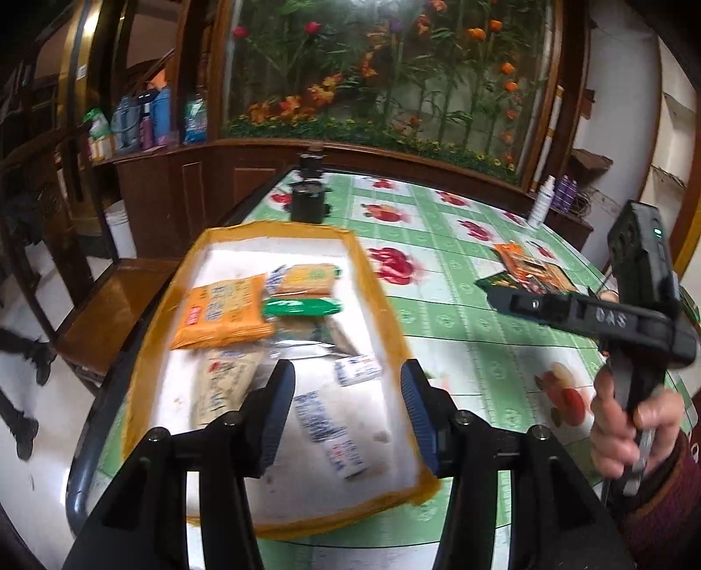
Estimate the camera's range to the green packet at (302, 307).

It's roughly 21.0 cm from the lens.

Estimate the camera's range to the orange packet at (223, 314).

It's roughly 18.9 cm from the lens.

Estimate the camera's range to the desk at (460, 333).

It's roughly 27.8 cm from the lens.

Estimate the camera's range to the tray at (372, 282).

It's roughly 26.1 cm from the lens.

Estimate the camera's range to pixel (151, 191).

It's roughly 111.0 cm from the lens.

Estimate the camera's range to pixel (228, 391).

It's roughly 14.9 cm from the lens.

